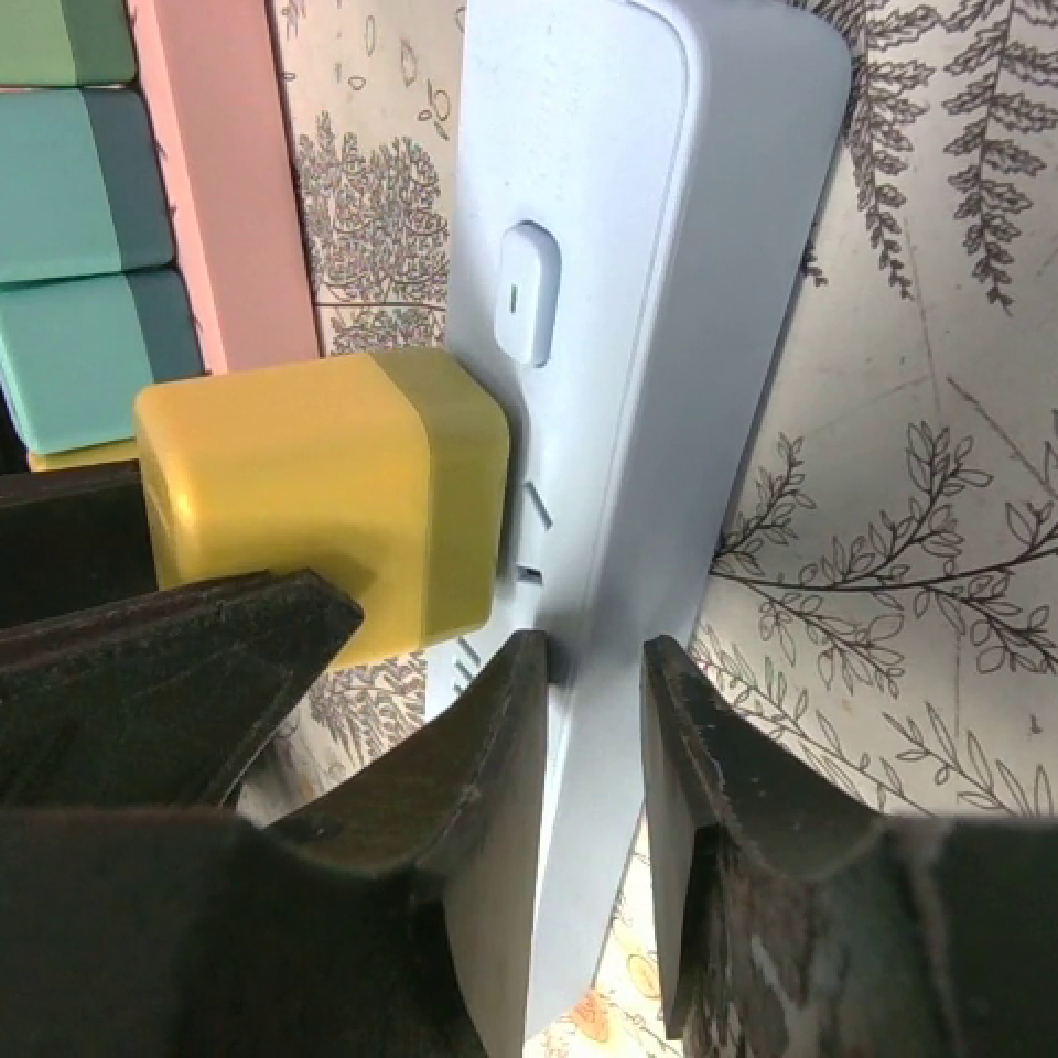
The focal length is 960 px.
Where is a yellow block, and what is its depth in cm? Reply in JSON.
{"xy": [322, 463], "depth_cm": 11.8}
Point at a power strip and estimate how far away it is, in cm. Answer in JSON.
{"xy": [653, 109], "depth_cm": 9.7}
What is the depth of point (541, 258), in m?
0.117
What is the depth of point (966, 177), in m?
0.102
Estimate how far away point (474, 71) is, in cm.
11.9
